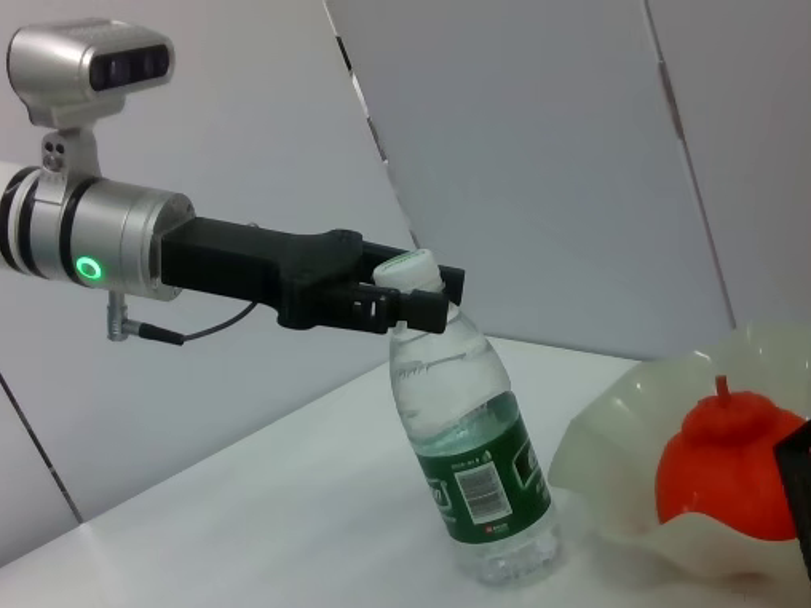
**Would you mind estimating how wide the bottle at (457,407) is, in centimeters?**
6 cm.

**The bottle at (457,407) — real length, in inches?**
6 in.

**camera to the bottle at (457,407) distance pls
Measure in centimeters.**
49 cm.

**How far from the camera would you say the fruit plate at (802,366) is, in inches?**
22 in.

